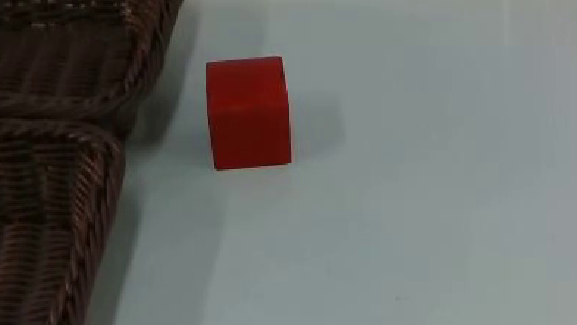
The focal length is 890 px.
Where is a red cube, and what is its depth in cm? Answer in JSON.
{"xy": [247, 91], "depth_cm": 54.6}
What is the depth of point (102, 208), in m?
0.470
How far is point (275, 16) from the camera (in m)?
0.683
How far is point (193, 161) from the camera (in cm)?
58.2
